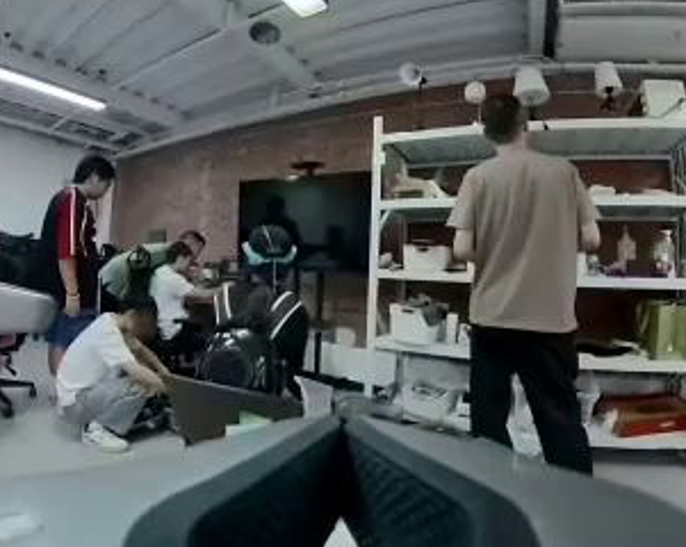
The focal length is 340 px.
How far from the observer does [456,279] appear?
5.999ft

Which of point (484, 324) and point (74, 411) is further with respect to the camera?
point (74, 411)

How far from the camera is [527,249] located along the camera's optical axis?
3.431 feet

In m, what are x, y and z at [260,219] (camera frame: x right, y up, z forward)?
(-0.624, 0.405, 2.551)

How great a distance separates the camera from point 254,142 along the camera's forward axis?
327.9 centimetres

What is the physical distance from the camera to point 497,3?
5.996 feet

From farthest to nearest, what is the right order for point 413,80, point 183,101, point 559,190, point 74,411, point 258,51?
1. point 183,101
2. point 258,51
3. point 413,80
4. point 74,411
5. point 559,190

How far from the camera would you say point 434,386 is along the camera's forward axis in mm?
2053

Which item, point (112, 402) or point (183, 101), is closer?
point (112, 402)

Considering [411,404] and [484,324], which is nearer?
[484,324]

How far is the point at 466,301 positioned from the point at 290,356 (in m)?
1.50

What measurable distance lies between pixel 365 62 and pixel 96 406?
3.24 metres

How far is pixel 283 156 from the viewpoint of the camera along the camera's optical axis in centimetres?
310.5

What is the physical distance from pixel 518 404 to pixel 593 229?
104.8 cm

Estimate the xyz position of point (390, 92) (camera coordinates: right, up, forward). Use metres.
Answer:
(0.397, 1.499, 2.615)

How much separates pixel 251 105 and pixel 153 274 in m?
2.06

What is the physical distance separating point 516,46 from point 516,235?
224.1cm

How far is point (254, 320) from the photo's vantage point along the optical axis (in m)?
1.17

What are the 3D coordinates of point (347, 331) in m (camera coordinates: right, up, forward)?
(0.038, -0.480, 2.816)

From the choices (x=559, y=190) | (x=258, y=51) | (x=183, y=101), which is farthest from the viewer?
(x=183, y=101)

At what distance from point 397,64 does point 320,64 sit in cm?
70.4

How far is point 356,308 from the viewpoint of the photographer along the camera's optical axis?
278.8cm

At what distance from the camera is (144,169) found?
4169 mm
